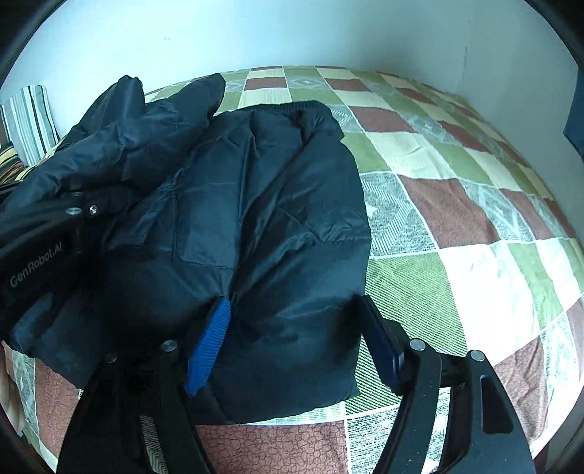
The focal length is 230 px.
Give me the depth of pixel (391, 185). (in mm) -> About 212 mm from the camera.
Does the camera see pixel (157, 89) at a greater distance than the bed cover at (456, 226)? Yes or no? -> yes
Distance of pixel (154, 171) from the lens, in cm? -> Pixel (154, 171) sits about 11 cm away.
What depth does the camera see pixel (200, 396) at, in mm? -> Maybe 82 mm.
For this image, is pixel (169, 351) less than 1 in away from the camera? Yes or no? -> no
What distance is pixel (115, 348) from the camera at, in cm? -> Around 8 cm.
